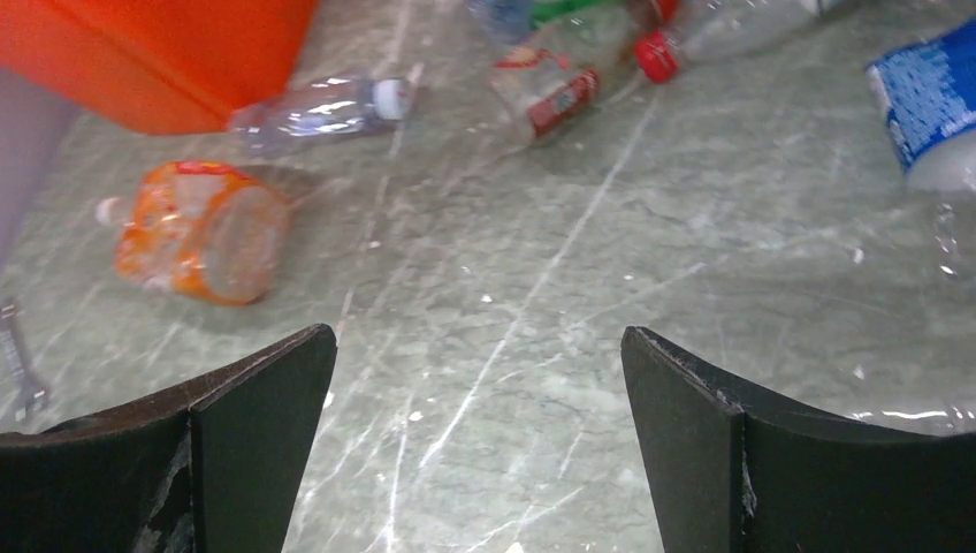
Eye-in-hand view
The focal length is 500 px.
Which way should the wrist shift in the image, left or right, to go from hovering above the red cap at column 655, row 58 to hovering above the bottle at column 347, row 104?
Answer:
left
If the image is turned a quarter turn clockwise, does the red cap at column 655, row 58 end up higher or lower than the bottle at column 347, row 104?
Answer:
lower
